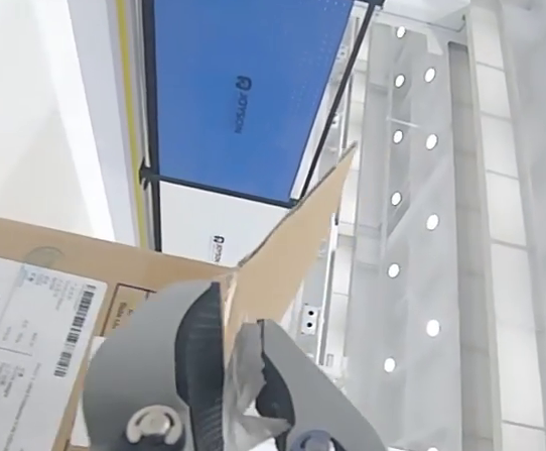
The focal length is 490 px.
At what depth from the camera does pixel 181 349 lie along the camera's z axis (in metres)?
0.10

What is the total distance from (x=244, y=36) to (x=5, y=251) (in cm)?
245.7

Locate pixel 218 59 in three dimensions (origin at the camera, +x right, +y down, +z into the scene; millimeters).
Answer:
(-281, -826, 2614)

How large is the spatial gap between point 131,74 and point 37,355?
8.824 feet

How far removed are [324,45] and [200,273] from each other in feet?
8.03

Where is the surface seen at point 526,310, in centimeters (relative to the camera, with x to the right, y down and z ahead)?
(254.3, 84.8, 492.8)

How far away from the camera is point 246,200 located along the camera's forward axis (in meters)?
3.34

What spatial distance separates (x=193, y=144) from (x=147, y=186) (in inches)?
22.19

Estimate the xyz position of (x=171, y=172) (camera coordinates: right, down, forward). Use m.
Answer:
(-0.658, -0.347, 3.241)

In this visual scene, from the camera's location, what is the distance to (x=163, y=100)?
2.84 m

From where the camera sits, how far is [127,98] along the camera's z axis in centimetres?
273.5

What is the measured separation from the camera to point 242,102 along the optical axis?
109.84 inches

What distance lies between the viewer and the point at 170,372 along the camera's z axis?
0.10 metres

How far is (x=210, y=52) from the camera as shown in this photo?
259.5cm

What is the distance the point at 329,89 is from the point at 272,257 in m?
2.58

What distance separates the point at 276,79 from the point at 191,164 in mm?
815

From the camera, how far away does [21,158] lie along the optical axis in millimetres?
330

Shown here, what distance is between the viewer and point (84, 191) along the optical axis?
1.538 ft
